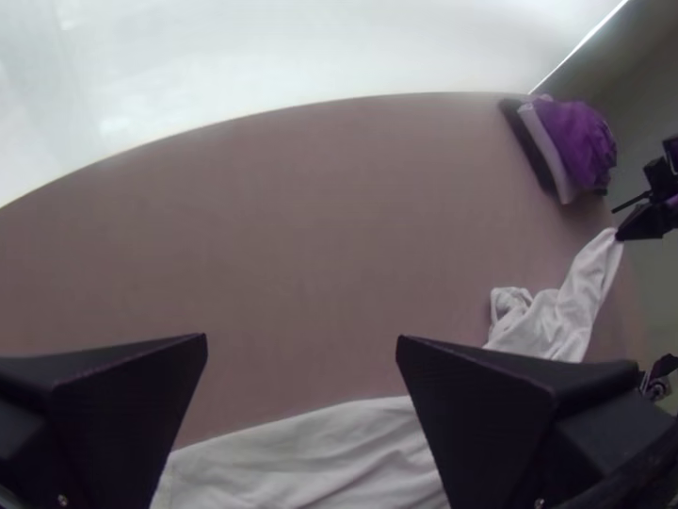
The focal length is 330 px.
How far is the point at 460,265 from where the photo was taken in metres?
0.350

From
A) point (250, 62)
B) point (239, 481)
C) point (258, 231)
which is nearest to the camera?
point (239, 481)

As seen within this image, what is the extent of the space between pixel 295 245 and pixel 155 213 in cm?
13.0

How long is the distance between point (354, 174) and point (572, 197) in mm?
419

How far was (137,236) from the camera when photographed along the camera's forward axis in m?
0.242

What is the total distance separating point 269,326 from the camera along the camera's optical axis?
259mm

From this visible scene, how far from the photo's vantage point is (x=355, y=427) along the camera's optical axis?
0.834 ft

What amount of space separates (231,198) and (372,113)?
211 mm

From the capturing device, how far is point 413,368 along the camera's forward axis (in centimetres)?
9.5

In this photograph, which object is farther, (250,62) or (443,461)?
(250,62)

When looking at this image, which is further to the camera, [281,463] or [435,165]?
[435,165]

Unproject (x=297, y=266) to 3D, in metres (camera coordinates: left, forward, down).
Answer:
(0.037, 0.284, 0.010)

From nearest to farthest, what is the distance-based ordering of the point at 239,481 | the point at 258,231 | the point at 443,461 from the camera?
the point at 443,461 < the point at 239,481 < the point at 258,231

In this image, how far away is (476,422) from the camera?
0.064 m

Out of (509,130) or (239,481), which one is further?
(509,130)

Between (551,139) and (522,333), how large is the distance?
331mm

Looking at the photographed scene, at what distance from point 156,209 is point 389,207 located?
0.230 m

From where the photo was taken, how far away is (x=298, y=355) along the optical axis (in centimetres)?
26.0

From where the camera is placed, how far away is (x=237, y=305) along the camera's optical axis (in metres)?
0.255

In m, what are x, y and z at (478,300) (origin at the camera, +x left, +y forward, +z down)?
(-0.161, 0.345, 0.051)

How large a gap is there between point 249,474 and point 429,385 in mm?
214

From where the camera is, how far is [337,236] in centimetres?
30.6

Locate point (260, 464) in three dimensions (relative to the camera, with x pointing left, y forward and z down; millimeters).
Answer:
(60, 220, 172)
